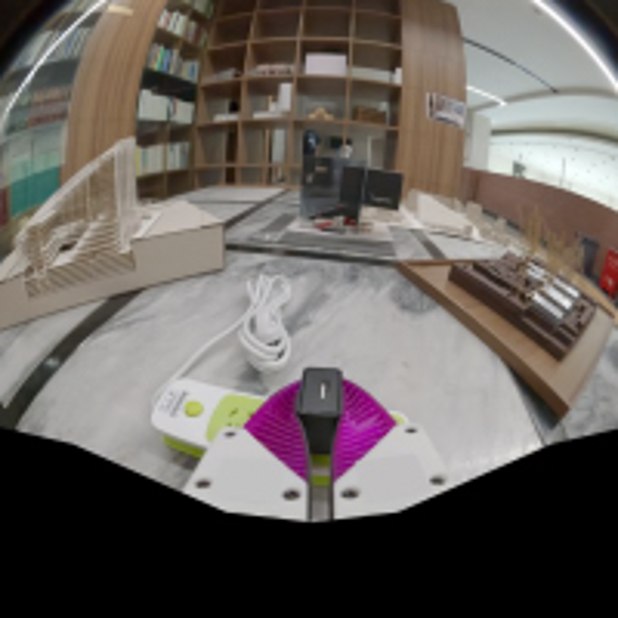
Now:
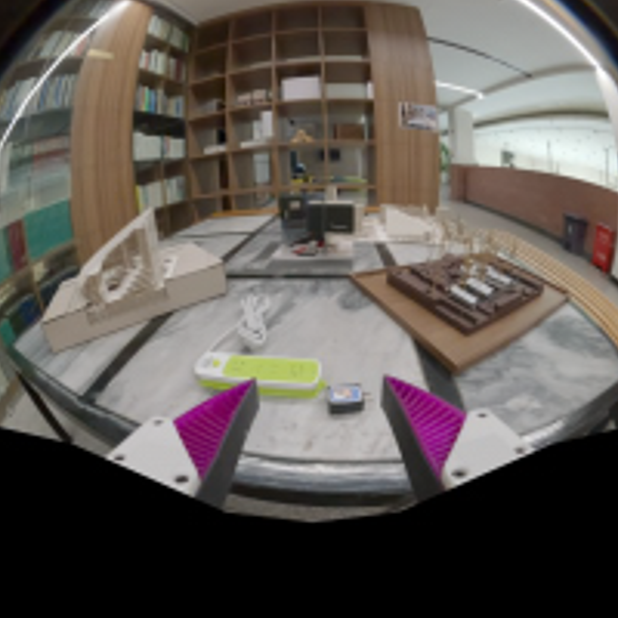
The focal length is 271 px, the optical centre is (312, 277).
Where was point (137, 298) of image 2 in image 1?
[92, 263]
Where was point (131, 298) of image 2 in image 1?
[84, 262]
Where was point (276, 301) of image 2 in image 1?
[299, 288]
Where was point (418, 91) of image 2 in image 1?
[448, 84]
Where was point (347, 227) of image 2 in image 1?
[392, 201]
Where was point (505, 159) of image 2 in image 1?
[516, 170]
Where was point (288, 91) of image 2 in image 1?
[312, 66]
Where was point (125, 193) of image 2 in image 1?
hidden
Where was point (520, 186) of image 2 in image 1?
[533, 199]
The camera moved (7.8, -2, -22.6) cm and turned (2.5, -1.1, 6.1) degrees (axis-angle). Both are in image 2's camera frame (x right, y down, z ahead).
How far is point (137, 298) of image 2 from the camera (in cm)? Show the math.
In image 1: (92, 263)
Lens distortion: too large to triangulate
Estimated depth ≈ 55.3 cm
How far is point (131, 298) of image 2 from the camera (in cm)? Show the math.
In image 1: (84, 262)
Lens distortion: too large to triangulate
Estimated depth ≈ 54.3 cm
